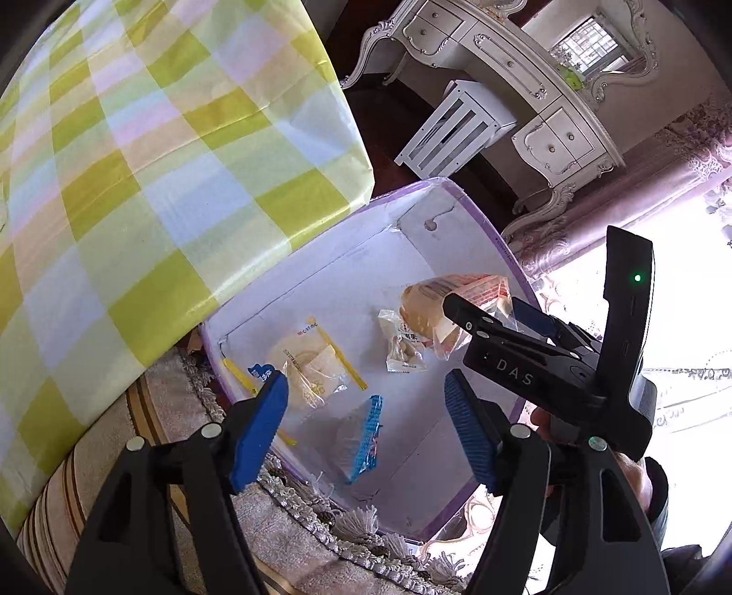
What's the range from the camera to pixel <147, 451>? From where the picture was taken, pixel <147, 451> is about 5.6cm away.
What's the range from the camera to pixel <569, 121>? From where the picture was taken, pixel <569, 121> is about 69.0cm away.
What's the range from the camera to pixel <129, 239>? From where the picture was taken, pixel <129, 239> is about 11.6cm away.
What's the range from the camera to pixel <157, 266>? From where the picture was taken, pixel <157, 266> is about 12.2cm away.
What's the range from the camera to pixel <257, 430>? From where the picture was taken, pixel <257, 430> is about 7.9cm away.
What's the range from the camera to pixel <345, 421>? From where the picture was taken, pixel <345, 421> is about 25.8cm away.
